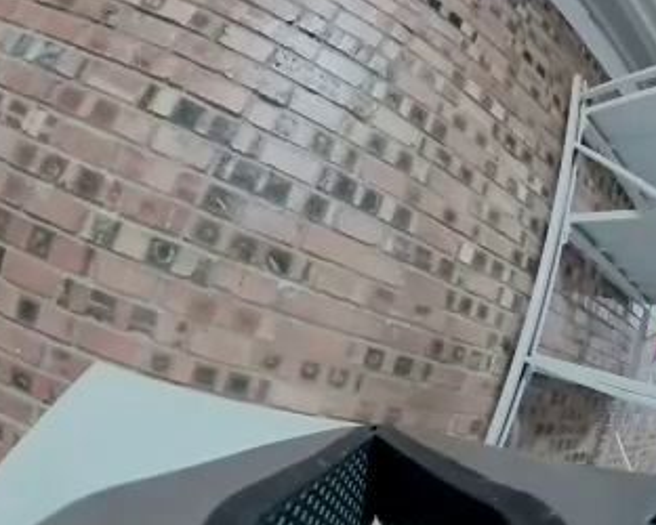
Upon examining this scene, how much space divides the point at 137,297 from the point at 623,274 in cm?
149.9

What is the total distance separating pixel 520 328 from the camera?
80.4 centimetres

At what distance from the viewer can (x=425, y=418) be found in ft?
2.332

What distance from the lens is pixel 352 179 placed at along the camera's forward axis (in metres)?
0.635

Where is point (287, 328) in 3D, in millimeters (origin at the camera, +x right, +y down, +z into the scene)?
(-79, 126, 603)

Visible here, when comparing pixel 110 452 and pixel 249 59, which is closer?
pixel 110 452

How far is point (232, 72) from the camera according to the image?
1.819ft

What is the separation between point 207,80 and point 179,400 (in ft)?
1.858

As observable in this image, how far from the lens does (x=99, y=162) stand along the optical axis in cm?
49.2

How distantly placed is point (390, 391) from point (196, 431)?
1.377 ft

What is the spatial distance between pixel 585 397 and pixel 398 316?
1042 millimetres

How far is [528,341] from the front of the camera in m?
0.740

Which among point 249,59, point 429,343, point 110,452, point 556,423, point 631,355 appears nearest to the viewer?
point 110,452

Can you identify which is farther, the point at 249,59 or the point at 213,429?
the point at 249,59

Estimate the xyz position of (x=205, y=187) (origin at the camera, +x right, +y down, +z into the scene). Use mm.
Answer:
(-221, -131, 551)

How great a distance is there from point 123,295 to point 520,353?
917 millimetres

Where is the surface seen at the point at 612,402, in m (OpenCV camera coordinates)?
(1.347, 0.698, 1.094)

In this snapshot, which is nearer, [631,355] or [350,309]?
[350,309]

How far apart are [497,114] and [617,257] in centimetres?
65.0

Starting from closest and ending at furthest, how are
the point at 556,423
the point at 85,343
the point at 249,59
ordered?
the point at 85,343
the point at 249,59
the point at 556,423

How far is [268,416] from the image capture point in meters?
0.551

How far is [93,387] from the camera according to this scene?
1.335 feet

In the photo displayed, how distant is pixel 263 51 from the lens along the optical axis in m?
0.570
